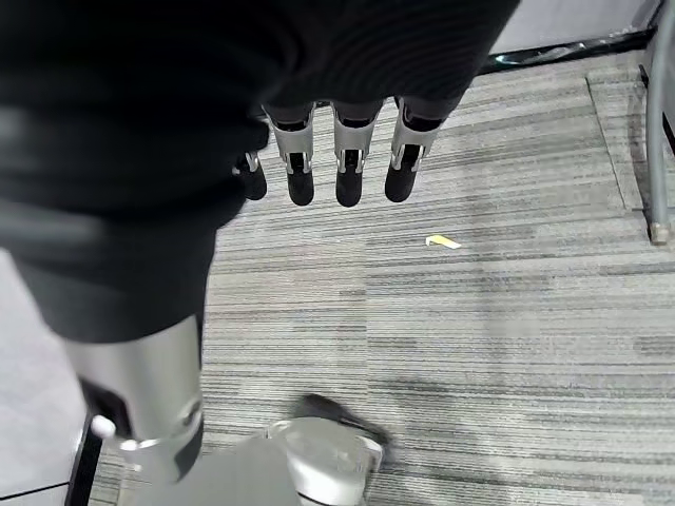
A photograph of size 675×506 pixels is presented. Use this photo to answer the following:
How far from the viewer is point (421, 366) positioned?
57.5cm

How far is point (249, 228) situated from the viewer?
76.6 centimetres

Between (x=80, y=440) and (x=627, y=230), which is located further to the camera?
(x=80, y=440)

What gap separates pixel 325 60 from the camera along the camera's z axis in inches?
2.62

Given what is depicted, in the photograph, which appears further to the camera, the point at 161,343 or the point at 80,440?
the point at 80,440

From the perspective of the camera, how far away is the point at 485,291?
58.7 cm

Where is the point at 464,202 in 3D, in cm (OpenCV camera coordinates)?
(28.1, -12.7, 64.8)

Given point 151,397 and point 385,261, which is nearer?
point 151,397

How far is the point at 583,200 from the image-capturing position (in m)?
0.593

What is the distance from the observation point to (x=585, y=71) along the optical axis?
2.195 ft

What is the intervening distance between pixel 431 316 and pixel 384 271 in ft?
0.399

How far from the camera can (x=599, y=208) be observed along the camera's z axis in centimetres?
58.2

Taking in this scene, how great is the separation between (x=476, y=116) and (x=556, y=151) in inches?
6.67

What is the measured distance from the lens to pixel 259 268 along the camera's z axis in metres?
0.722

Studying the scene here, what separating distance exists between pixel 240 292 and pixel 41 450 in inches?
16.97

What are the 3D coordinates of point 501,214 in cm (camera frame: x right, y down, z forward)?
(33.8, -10.0, 62.3)

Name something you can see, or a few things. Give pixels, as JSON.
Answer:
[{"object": "floor", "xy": [506, 296]}]
